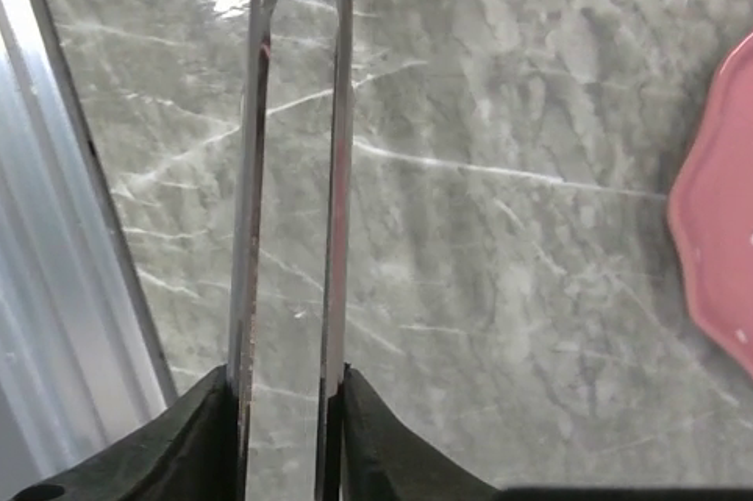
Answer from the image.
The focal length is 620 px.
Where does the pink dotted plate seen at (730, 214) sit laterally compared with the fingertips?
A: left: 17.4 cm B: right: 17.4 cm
B: right: 17.4 cm
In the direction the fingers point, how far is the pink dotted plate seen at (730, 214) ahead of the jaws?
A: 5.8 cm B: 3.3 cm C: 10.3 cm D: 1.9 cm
C: 10.3 cm
